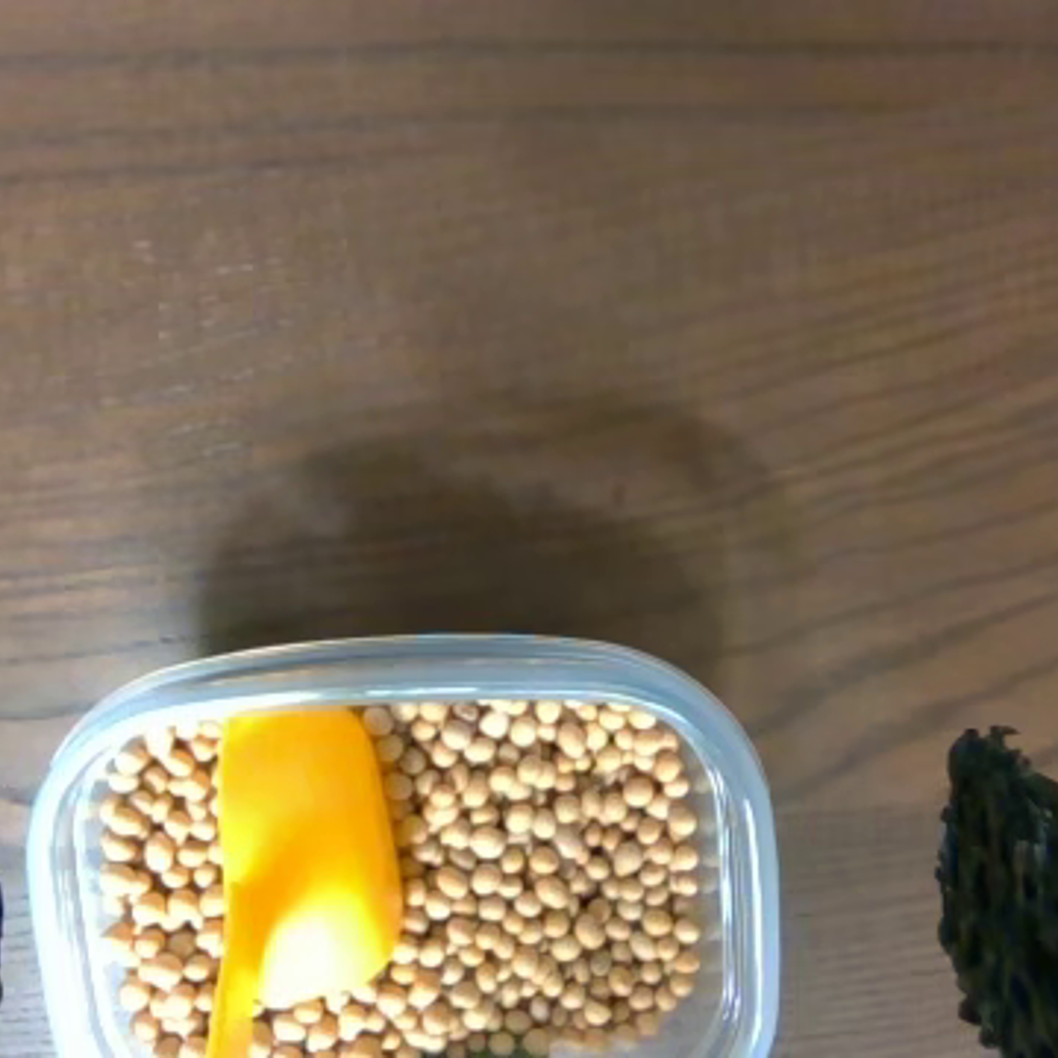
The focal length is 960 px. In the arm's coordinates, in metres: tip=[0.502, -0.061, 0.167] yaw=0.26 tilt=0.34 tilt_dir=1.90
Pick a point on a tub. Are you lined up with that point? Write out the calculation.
Tub: pixel (415, 662)
Spot straight below the gripper: (446, 645)
Offset right in the picture ≈ -0.006 m
Offset up in the picture ≈ -0.004 m
Picture right, in the arm's axes = (cos(yaw), sin(yaw)) = (cos(0.26), sin(0.26)) = (0.966, 0.257)
Picture up, in the arm's axes = (-sin(yaw), cos(yaw)) = (-0.257, 0.966)
Move = offset right × picture right + offset up × picture up = -0.006 × (0.966, 0.257) + (-0.004) × (-0.257, 0.966) = (-0.005, -0.005) m
Target = tip + move = (0.502, -0.061) + (-0.005, -0.005) = (0.497, -0.066) m
Length of the move = √((-0.005)² + (-0.005)²) = 0.007 m
Lined up (within 0.02 m)? 0.007 < 0.02, so yes
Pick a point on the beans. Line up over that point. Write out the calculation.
Beans: pixel (562, 865)
Spot straight below the gripper: (446, 645)
Offset right in the picture ≈ 0.028 m
Offset up in the picture ≈ -0.056 m
Picture right, in the arm's axes = (cos(yaw), sin(yaw)) = (cos(0.26), sin(0.26)) = (0.966, 0.257)
Picture up, in the arm's axes = (-sin(yaw), cos(yaw)) = (-0.257, 0.966)
Move = offset right × picture right + offset up × picture up = 0.028 × (0.966, 0.257) + (-0.056) × (-0.257, 0.966) = (0.041, -0.047) m
Target = tip + move = (0.502, -0.061) + (0.041, -0.047) = (0.543, -0.108) m
Length of the move = √(0.041² + (-0.047)²) = 0.062 m
Lined up to begin with (within 0.02 m)? 0.062 ≥ 0.02, so no
